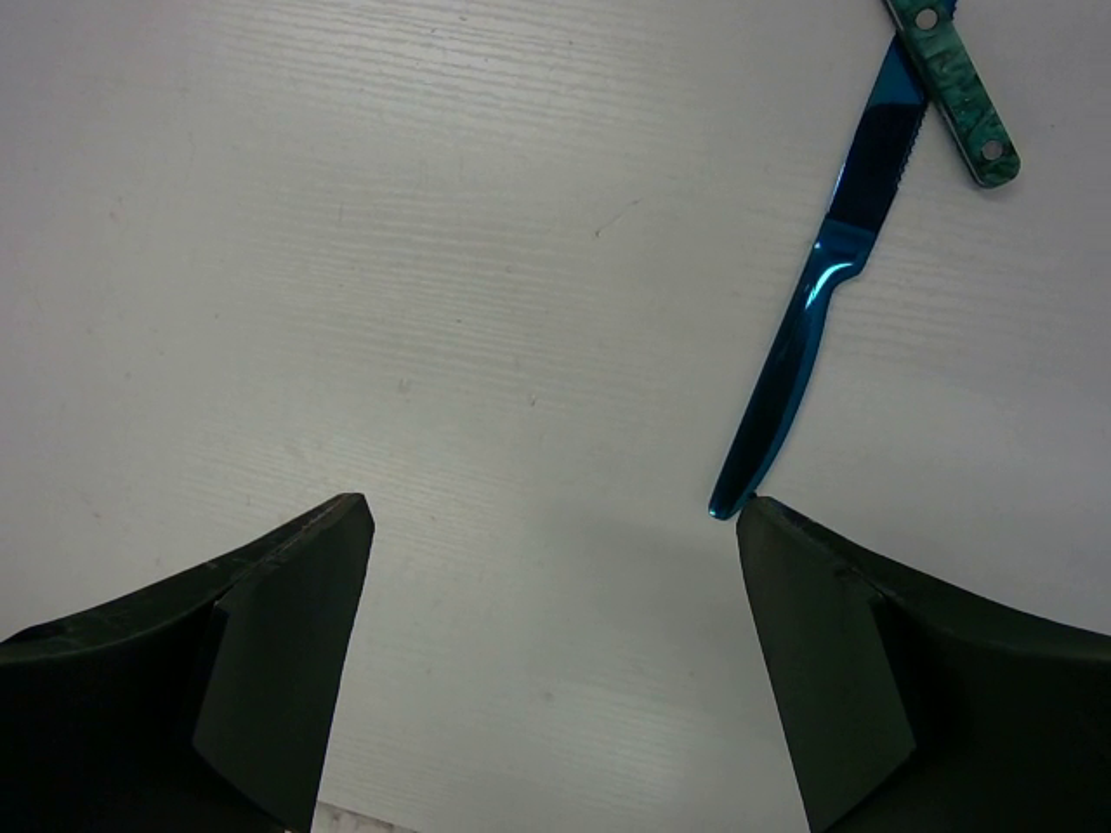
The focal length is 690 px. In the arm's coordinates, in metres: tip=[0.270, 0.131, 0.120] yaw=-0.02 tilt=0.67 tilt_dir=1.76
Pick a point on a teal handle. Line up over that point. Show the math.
Teal handle: at (931, 42)
Where the gripper would land: (605, 406)
Offset right in the picture ~ 0.104 m
Offset up in the picture ~ 0.120 m
Picture right, in the arm's axes = (cos(yaw), sin(yaw)) = (cos(-0.02), sin(-0.02)) = (1.000, -0.020)
Picture up, in the arm's axes = (-sin(yaw), cos(yaw)) = (0.020, 1.000)
Move = offset right * picture right + offset up * picture up = 0.104 * (1.000, -0.020) + 0.120 * (0.020, 1.000) = (0.106, 0.118) m
Goal = tip + move = (0.270, 0.131) + (0.106, 0.118) = (0.376, 0.249) m
Distance to move = sqrt(0.106**2 + 0.118**2) = 0.159 m
Already lined up (within 0.02 m)? 0.159 >= 0.02, so no
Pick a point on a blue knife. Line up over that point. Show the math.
Blue knife: at (889, 125)
Where the gripper would land: (605, 406)
Offset right in the picture ~ 0.096 m
Offset up in the picture ~ 0.098 m
Picture right, in the arm's axes = (cos(yaw), sin(yaw)) = (cos(-0.02), sin(-0.02)) = (1.000, -0.020)
Picture up, in the arm's axes = (-sin(yaw), cos(yaw)) = (0.020, 1.000)
Move = offset right * picture right + offset up * picture up = 0.096 * (1.000, -0.020) + 0.098 * (0.020, 1.000) = (0.098, 0.096) m
Goal = tip + move = (0.270, 0.131) + (0.098, 0.096) = (0.368, 0.227) m
Distance to move = sqrt(0.098**2 + 0.096**2) = 0.137 m
Already lined up (within 0.02 m)? 0.137 >= 0.02, so no
